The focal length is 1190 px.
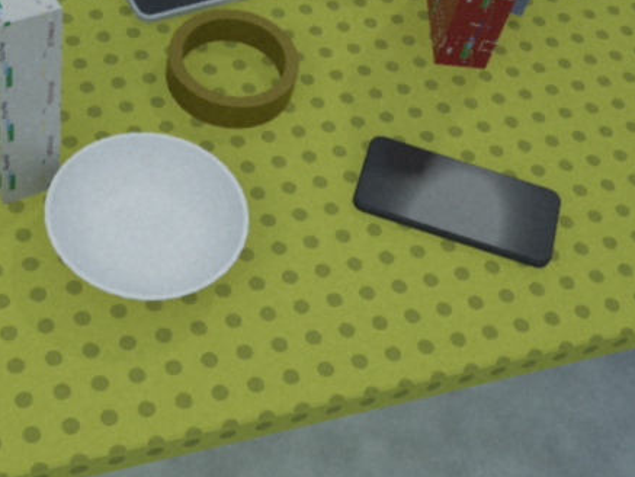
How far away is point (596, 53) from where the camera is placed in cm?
96.2

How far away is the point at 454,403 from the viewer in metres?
1.526

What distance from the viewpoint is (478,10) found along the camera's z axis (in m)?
0.876

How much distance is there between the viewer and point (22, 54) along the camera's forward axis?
0.671 metres

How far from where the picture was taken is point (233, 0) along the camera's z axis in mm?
919

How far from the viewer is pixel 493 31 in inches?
35.22

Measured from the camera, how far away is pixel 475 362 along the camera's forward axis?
0.779 metres

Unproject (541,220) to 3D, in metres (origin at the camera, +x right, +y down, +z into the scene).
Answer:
(0.155, -0.013, 0.844)

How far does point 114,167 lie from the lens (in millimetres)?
791

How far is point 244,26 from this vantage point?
885 millimetres
